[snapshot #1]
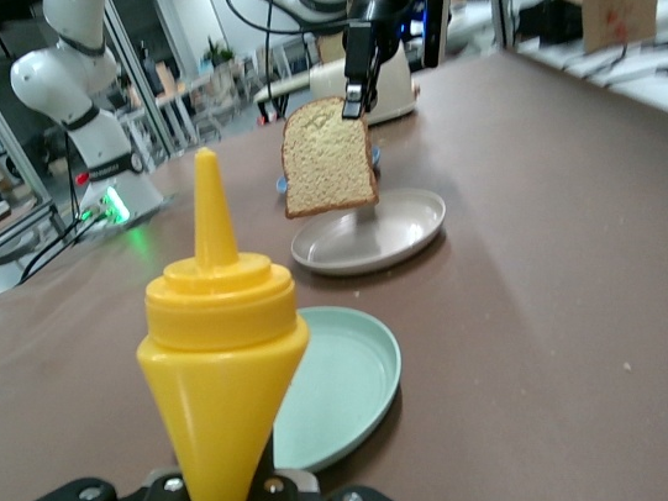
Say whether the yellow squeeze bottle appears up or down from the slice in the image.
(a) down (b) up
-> (a)
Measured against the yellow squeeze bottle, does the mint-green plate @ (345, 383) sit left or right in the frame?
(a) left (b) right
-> (b)
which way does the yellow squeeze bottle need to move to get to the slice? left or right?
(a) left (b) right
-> (b)
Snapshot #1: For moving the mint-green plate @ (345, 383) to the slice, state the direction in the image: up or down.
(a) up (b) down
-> (a)
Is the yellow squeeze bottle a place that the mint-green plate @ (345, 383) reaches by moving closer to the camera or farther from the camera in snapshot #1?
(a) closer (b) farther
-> (a)
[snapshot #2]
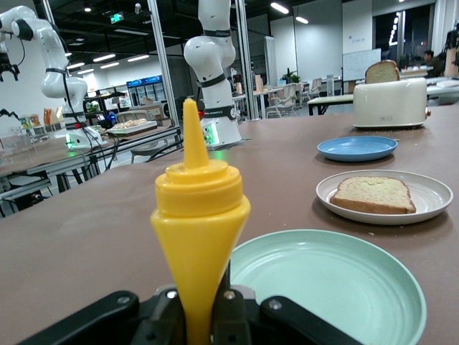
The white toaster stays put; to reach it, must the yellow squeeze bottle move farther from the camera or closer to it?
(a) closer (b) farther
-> (b)
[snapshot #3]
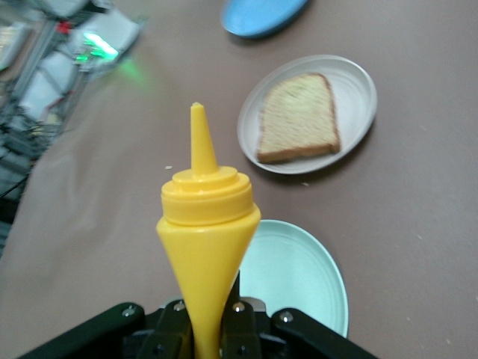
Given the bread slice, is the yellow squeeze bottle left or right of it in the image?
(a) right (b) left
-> (b)
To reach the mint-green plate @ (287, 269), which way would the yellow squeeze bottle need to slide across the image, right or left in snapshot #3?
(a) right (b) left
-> (a)
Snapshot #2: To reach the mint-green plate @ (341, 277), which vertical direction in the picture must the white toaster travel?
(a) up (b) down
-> (b)
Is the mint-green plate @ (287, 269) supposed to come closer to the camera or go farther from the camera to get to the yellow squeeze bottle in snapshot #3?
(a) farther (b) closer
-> (b)
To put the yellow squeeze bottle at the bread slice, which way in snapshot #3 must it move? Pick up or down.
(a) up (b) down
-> (a)
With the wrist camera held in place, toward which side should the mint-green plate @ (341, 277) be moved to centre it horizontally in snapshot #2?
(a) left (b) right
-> (a)
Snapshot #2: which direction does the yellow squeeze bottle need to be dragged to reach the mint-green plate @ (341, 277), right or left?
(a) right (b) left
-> (a)
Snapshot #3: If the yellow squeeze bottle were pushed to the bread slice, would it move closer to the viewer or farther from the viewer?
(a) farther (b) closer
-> (a)
